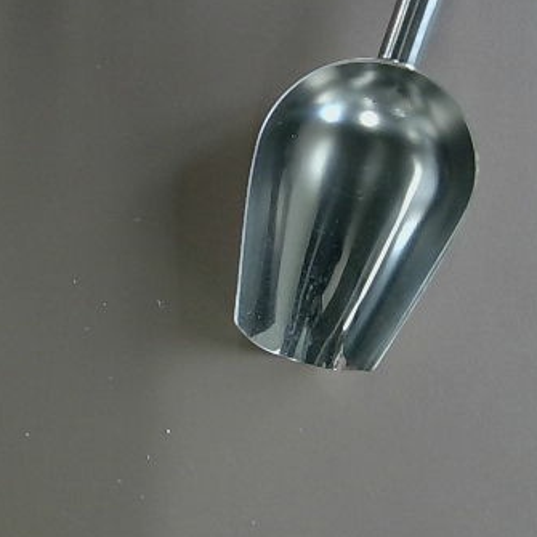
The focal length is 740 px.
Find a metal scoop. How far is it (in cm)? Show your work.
Position in the image: (353, 215)
Edge pixels: (317, 68), (473, 147)
Apparent size = sqrt((473 - 317)^2 + (147 - 68)^2) = 175 px
Physical size ≈ 7.5 cm
Depth = focal length * physical size / apparent size = 740 * 7.5 / 175 = 31.7 cm
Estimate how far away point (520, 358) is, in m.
0.359
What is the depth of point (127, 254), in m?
0.364
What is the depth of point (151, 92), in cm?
36.3
